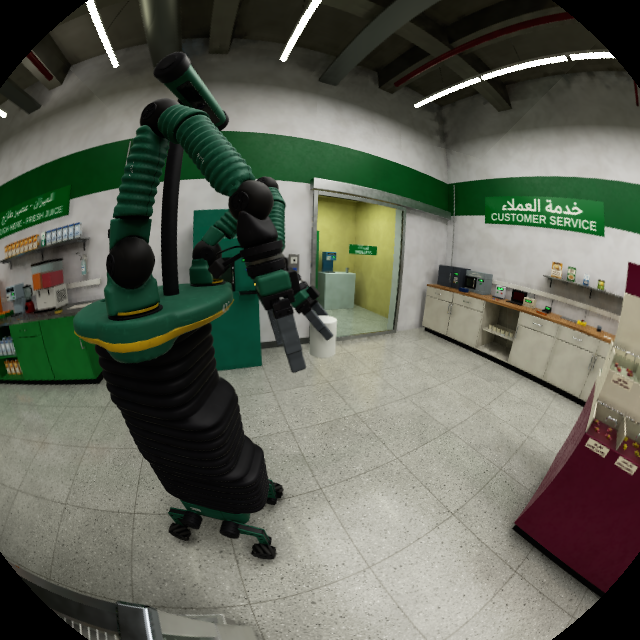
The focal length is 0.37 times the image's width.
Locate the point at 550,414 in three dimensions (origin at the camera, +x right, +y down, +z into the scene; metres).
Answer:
(2.506, 1.028, 1.568)

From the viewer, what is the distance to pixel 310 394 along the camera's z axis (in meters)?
2.260

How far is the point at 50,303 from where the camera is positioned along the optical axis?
1.545 m

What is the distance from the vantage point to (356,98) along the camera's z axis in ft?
8.703

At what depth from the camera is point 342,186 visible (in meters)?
2.927

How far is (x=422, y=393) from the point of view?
2262 millimetres

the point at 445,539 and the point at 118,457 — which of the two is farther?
the point at 118,457

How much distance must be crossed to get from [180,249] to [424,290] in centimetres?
410.7

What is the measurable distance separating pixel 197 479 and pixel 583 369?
3671 mm

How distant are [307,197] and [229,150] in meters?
2.969

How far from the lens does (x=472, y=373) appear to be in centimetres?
261.6

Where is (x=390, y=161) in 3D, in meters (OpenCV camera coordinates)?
(1.165, -2.618, 3.212)

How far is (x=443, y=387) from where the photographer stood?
7.710 feet

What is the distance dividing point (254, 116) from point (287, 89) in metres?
0.732

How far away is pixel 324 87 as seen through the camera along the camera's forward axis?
2.423 meters

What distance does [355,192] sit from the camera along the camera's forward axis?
3.025 metres

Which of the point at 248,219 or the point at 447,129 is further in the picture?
the point at 447,129

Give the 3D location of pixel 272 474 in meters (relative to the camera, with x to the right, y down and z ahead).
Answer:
(-0.310, 1.007, 1.306)

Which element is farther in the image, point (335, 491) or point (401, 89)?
point (401, 89)

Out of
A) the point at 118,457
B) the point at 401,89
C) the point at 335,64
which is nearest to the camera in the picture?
the point at 118,457

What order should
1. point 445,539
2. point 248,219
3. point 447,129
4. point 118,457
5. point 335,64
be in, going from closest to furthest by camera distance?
point 248,219, point 445,539, point 118,457, point 335,64, point 447,129

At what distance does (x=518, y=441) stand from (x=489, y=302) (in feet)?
7.471

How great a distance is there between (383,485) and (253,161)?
11.675ft
